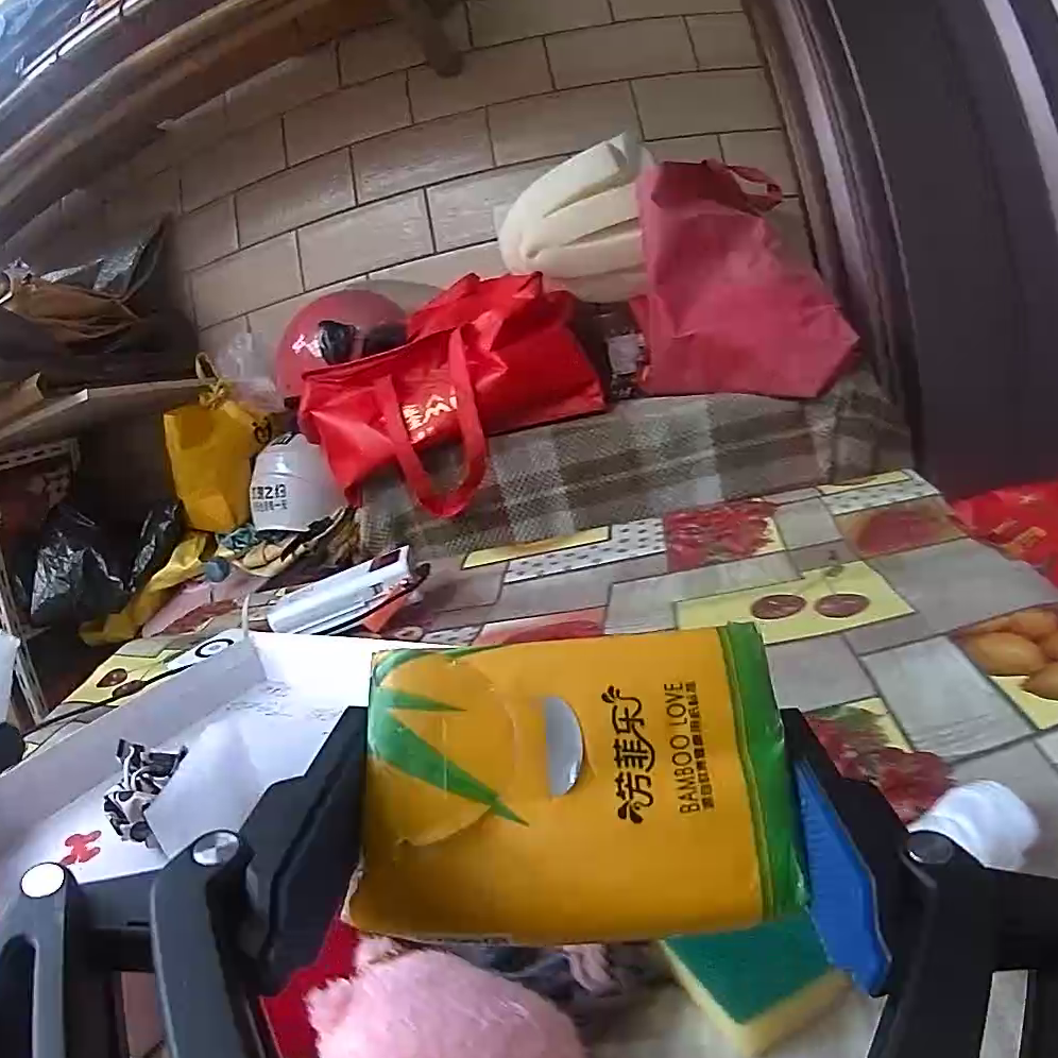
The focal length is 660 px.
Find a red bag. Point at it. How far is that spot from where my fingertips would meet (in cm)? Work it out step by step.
Where the fingertips would meet: pixel (578, 725), depth ≈ 12.9 cm
Red bag: pixel (494, 360), depth ≈ 78.4 cm
Forward = object depth − fingertip depth = 78.4 − 12.9 = 65.5 cm
Right of the fingertips ≈ -9.8 cm
Down from the fingertips ≈ -26.4 cm
Distance = √(forward² + right² + down²) = √(65.5² + (-9.8)² + (-26.4)²) = 71.3 cm
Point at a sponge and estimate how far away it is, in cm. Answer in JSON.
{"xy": [766, 978], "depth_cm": 14.7}
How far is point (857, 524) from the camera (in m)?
0.549
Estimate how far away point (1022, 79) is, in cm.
49.1
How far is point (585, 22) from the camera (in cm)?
95.1
